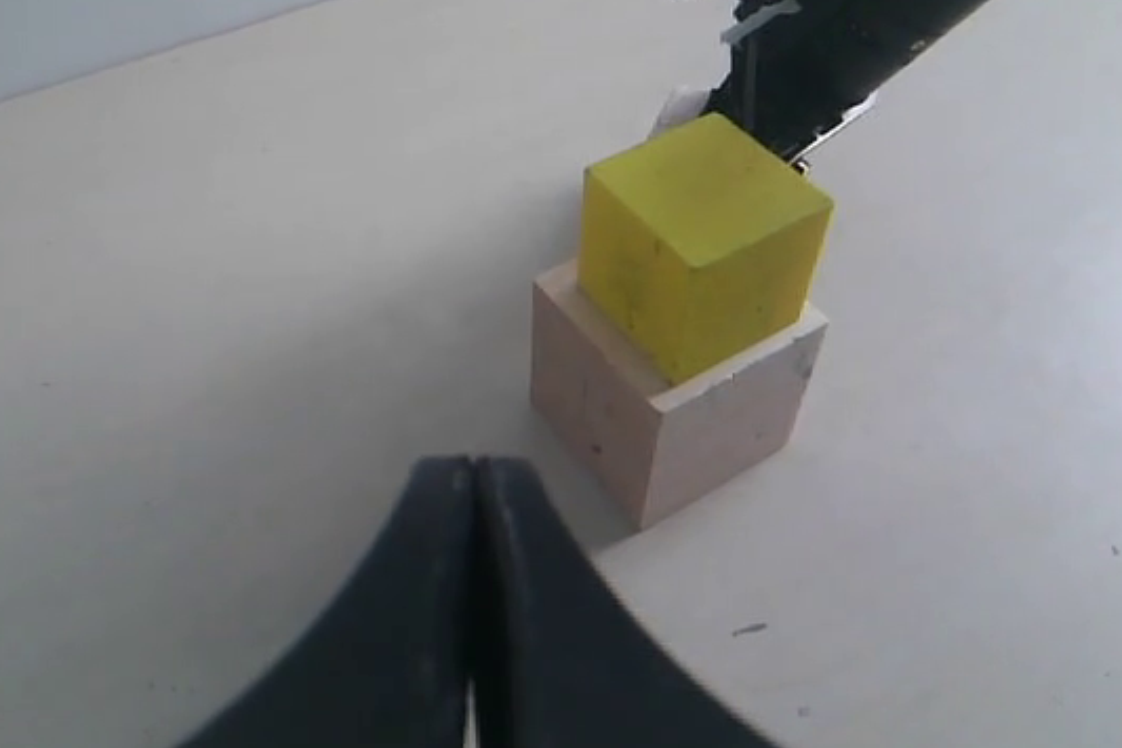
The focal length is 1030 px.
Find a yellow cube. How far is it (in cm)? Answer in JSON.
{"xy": [702, 237], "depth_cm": 33.0}
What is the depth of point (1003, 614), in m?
0.389
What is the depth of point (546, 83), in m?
0.629
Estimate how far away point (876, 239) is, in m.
0.530
